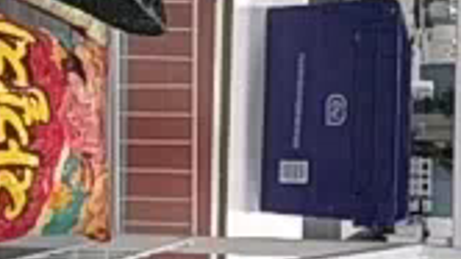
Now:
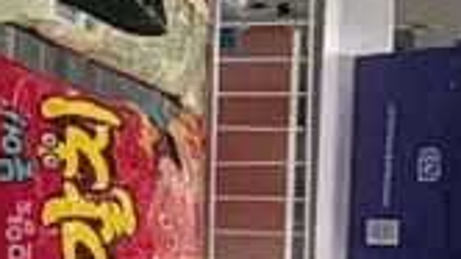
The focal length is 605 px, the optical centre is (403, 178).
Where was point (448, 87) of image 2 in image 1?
[353, 39]
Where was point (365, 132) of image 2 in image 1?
[277, 80]
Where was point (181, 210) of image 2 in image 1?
[87, 112]
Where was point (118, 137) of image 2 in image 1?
[33, 51]
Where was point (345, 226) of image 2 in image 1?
[258, 168]
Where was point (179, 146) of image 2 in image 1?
[84, 65]
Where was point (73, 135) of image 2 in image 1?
out of view
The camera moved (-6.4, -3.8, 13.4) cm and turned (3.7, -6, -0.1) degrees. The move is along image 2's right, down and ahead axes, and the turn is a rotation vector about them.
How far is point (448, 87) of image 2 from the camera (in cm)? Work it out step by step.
Match in image 1: (353, 39)
Lens distortion: small
Corrected for the turn = (353, 39) rotated by (-3.7, 6, 0.1) degrees = (417, 80)
Disparity in x = 417 - 448 = -31 px
Pixels from centre = 417 - 403 = 14 px
Depth = (focal length × move right - pixels from centre × move ahead) / disparity = (605 × (-6.4) - 14 × 13.4) / (-31) = (-3872 - 187.6) / (-31) = -4059.6 / (-31) = 131.0 cm
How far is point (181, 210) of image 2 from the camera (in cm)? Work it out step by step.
Match in image 1: (87, 112)
Lens distortion: small
Corrected for the turn = (87, 112) rotated by (-3.7, 6, 0.1) degrees = (165, 153)
Disparity in y = 153 - 210 = -57 px
Pixels from centre = 153 - 178 = -25 px
Depth = (focal length × move down - pixels from centre × move ahead) / disparity = (605 × (-3.8) - (-25) × 13.4) / (-57) = (-2299 - (-335)) / (-57) = -1964 / (-57) = 34.5 cm
